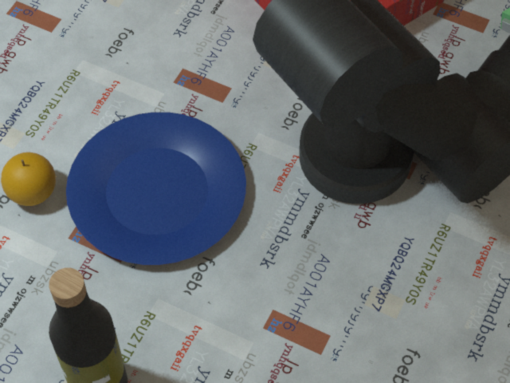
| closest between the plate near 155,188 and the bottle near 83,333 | bottle |
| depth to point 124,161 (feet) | 4.2 |
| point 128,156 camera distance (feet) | 4.2 |
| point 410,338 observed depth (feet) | 3.8 |
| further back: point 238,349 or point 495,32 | point 495,32 |
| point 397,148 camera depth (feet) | 4.1 |
